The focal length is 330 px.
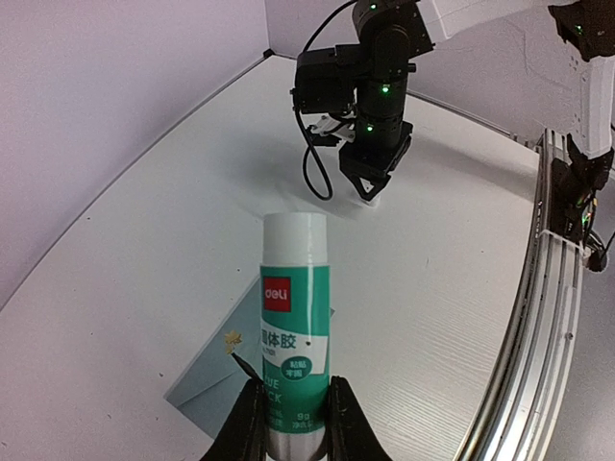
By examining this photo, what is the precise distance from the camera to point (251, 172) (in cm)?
55.5

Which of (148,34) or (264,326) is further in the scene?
(148,34)

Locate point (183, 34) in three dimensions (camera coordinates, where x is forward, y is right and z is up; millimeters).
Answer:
(566, -237, 392)

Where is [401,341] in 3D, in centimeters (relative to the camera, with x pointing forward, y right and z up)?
(38.1, 12.9, -14.7)

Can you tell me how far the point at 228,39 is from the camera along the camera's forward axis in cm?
68.1

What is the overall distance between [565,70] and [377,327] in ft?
2.04

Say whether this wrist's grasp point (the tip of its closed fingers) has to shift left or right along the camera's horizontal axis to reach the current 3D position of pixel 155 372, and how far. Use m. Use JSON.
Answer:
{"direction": "left", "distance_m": 0.186}

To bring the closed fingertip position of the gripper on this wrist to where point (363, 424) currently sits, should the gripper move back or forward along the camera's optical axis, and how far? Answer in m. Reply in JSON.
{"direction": "back", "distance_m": 0.026}

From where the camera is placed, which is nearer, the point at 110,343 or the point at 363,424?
the point at 363,424

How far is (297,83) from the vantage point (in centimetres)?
32.5

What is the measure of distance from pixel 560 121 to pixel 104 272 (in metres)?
0.94

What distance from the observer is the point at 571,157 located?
0.41 m

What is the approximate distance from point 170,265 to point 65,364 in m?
0.23

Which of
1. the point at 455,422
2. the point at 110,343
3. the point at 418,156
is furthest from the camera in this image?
the point at 418,156

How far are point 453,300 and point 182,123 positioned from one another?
0.61 meters

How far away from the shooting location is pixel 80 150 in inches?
19.29

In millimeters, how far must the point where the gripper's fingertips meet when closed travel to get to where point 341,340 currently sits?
312

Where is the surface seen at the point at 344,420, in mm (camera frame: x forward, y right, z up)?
(69, 11, -47)

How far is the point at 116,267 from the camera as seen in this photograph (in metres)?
0.46

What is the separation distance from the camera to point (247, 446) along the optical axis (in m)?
0.06

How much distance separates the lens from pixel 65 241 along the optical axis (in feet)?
1.61

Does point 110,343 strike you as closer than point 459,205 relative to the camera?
Yes

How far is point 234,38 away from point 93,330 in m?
0.69

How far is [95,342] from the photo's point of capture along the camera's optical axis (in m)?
0.39

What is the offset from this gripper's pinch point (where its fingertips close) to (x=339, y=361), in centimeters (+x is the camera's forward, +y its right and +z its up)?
(27.9, 5.0, -11.3)

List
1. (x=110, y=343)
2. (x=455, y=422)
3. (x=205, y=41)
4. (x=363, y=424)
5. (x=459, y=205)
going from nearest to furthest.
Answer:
1. (x=363, y=424)
2. (x=455, y=422)
3. (x=110, y=343)
4. (x=459, y=205)
5. (x=205, y=41)

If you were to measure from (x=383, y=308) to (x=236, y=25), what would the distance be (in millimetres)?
697
